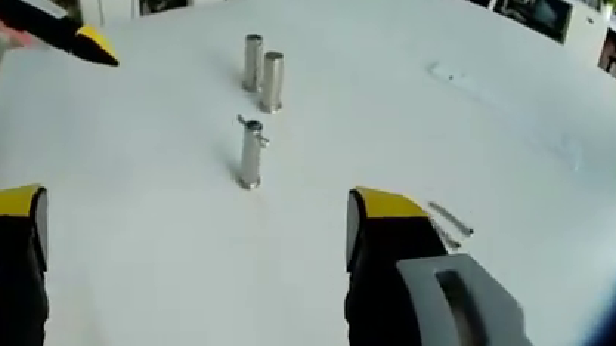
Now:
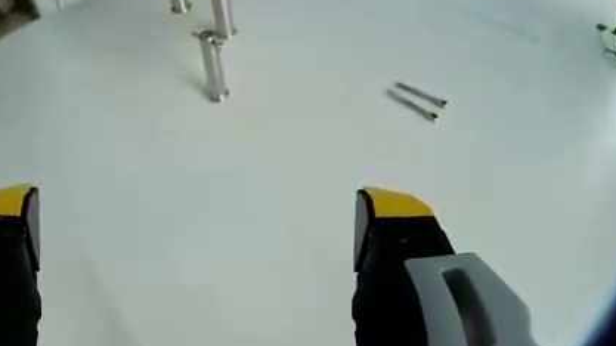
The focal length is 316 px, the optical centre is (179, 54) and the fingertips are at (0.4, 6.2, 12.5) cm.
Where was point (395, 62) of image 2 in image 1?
[429, 173]
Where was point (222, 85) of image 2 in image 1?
[254, 171]
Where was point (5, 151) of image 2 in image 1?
[18, 176]
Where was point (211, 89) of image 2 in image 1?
[243, 174]
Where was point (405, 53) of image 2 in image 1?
[441, 164]
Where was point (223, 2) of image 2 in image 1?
[275, 75]
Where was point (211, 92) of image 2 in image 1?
[243, 177]
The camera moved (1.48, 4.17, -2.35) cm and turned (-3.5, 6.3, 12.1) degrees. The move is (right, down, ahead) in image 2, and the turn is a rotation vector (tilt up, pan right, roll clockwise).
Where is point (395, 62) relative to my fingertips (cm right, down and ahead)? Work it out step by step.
In image 1: (429, 173)
Lens distortion: too large to triangulate
Estimated depth ~ 25.3 cm
Right of the camera ~ 20.8 cm
Down from the camera ~ 0.8 cm
From the fingertips = (right, down, depth) - fingertips = (20.8, 0.8, 25.3) - (0.4, 6.2, 12.5) = (20.4, -5.4, 12.8) cm
Between the fingers? no
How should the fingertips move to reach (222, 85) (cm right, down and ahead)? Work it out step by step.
In image 1: (254, 171)
Lens distortion: too large to triangulate
Estimated depth ~ 26.3 cm
Right of the camera = (x - centre x) * depth / focal length = (222 - 179) * 26.3 / 316 = 3.6 cm
Down from the camera = (y - centre y) * depth / focal length = (85 - 54) * 26.3 / 316 = 2.6 cm
From the fingertips = (right, down, depth) - fingertips = (3.6, 2.6, 26.3) - (0.4, 6.2, 12.5) = (3.2, -3.6, 13.8) cm
Between the fingers? no
